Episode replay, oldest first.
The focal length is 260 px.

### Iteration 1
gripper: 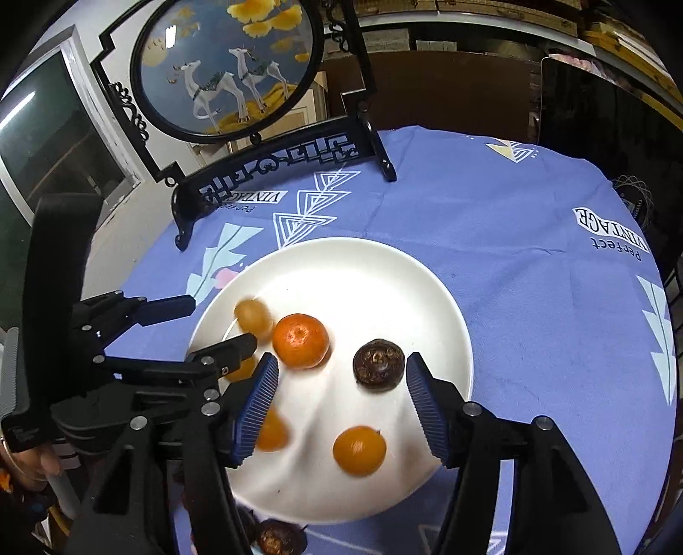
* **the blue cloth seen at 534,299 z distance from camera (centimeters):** 21

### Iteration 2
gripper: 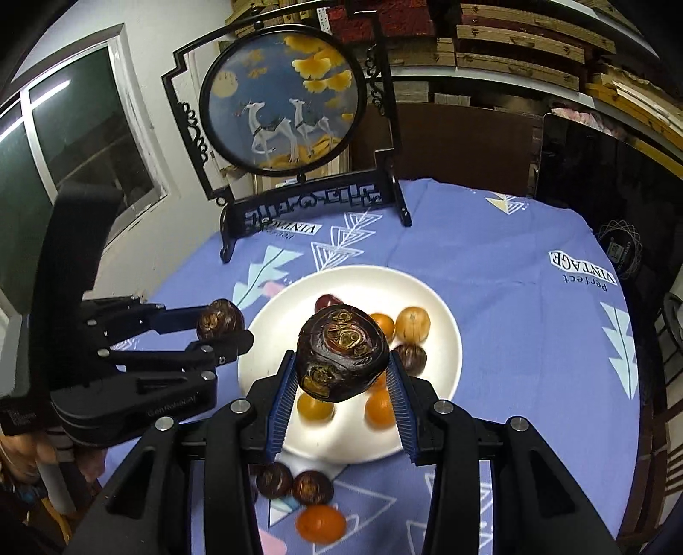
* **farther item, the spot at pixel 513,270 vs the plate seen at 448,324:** spot at pixel 513,270
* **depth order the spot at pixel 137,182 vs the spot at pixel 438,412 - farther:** spot at pixel 137,182
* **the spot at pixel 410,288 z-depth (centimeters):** 33
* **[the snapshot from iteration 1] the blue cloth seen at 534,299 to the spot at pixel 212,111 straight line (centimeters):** 49
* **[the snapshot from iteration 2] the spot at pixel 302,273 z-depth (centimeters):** 43
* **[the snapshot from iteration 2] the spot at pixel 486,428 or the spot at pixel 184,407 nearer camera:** spot at pixel 486,428
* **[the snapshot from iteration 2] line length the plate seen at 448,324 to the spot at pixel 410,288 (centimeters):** 8
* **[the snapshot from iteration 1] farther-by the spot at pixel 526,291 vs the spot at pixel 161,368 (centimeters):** 12
